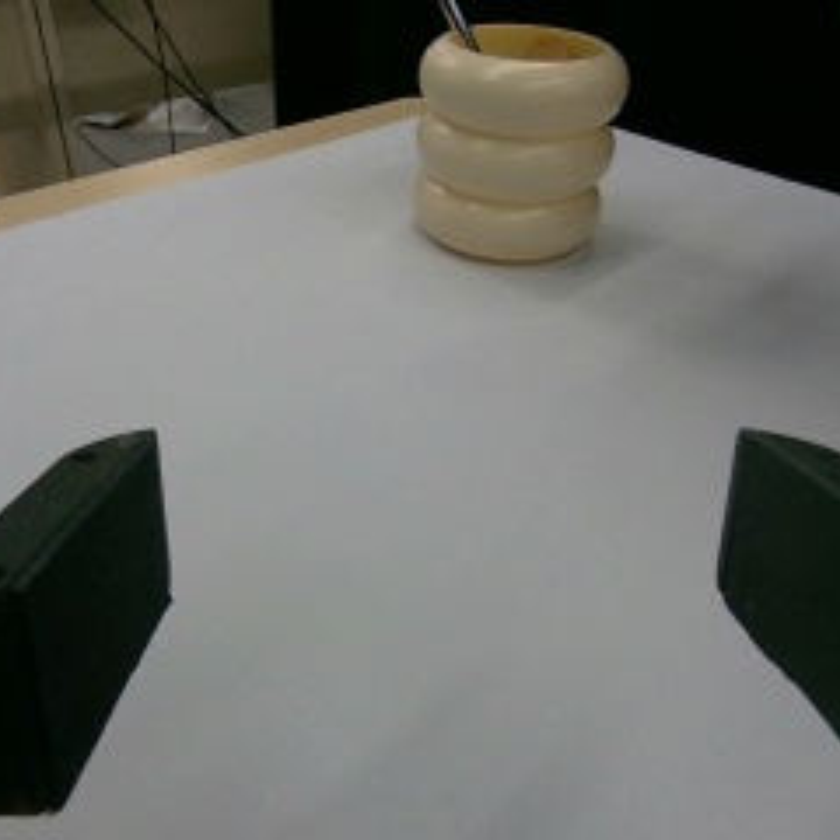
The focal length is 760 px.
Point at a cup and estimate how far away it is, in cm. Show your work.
Pixel: (516, 145)
Opposite edges: (417, 137), (613, 148)
Apparent size = sqrt((613 - 417)^2 + (148 - 137)^2) = 196 px
True size ≈ 9.8 cm
Distance = focal length * true size / apparent size = 760 * 9.8 / 196 = 38.0 cm
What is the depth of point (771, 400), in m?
0.318
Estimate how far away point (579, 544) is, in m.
0.250
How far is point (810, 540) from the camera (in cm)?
8.8
